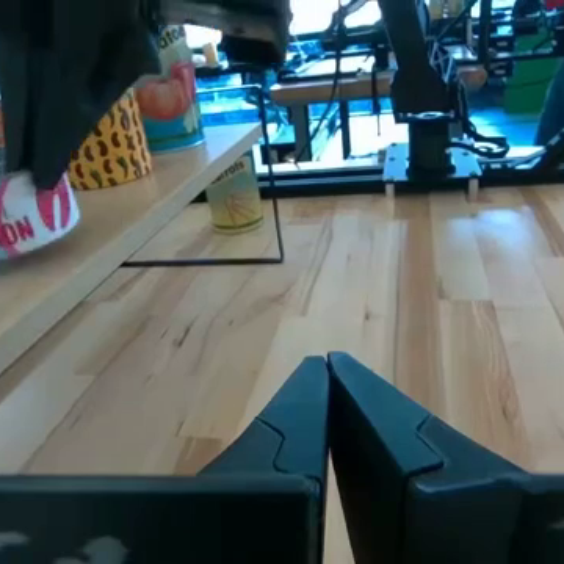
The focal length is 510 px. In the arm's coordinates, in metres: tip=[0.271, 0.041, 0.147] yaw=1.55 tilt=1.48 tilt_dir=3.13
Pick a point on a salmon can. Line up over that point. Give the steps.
Salmon can: at (7, 216)
Spot straight below the gripper: below the image
Offset right in the image: about -0.117 m
Offset up in the image: about 0.102 m
Image right, in the arm's axes = (cos(yaw), sin(yaw)) = (cos(1.55), sin(1.55)) = (0.021, 1.000)
Image up, in the arm's axes = (-sin(yaw), cos(yaw)) = (-1.000, 0.021)
Move = offset right * image right + offset up * image up = -0.117 * (0.021, 1.000) + 0.102 * (-1.000, 0.021) = (-0.104, -0.115) m
New position = tip + move = (0.271, 0.041) + (-0.104, -0.115) = (0.167, -0.074) m
Length of the move = sqrt((-0.104)^2 + (-0.115)^2) = 0.155 m
Already lined up (within 0.02 m)? 0.155 >= 0.02, so no
